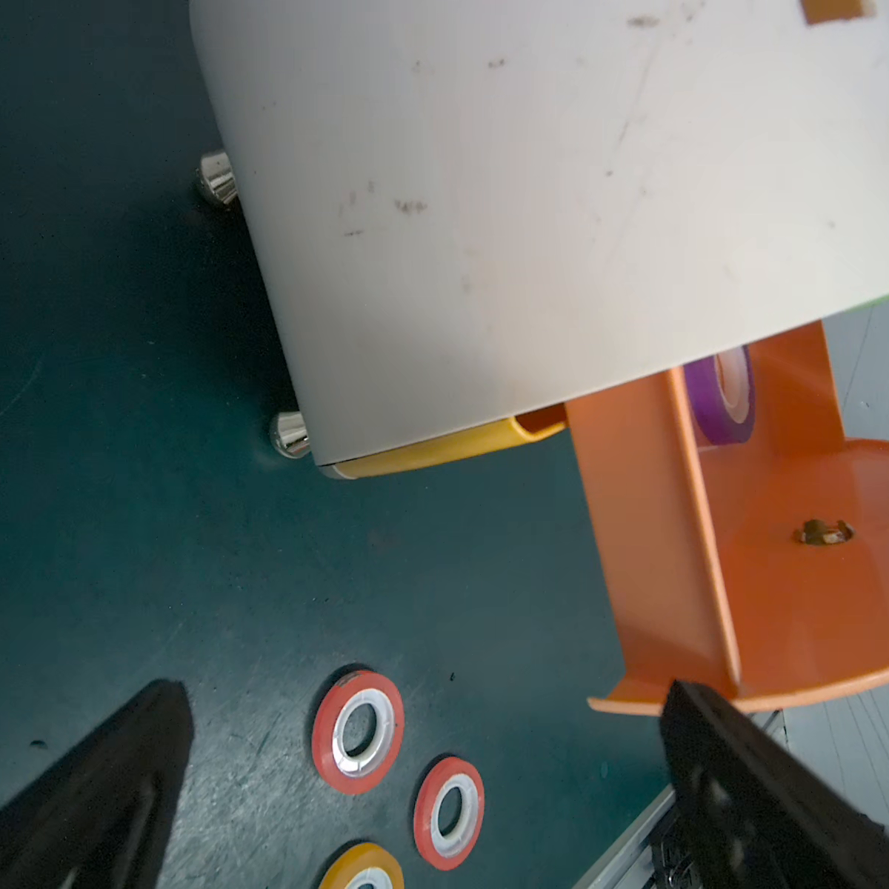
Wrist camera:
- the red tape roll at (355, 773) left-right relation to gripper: left
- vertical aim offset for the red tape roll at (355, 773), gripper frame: down 6.9 in
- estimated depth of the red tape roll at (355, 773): 10.2 in
